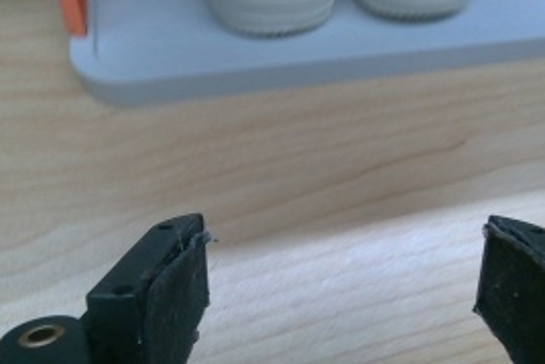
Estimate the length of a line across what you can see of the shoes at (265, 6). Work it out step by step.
Physical size ≈ 5.3 cm
Endpoints: (210, 6), (332, 6)
Size in pixels = 332 - 210 = 122 px
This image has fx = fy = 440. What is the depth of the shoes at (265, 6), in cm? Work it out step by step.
Depth = focal length · physical size / size in pixels = 440 · 5.3 / 122 = 19.1 cm
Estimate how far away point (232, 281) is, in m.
0.140
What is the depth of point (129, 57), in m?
0.177
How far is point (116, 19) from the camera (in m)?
0.190
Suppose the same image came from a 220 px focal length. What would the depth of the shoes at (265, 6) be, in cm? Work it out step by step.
Depth = focal length · physical size / size in pixels = 220 · 5.3 / 122 = 9.6 cm
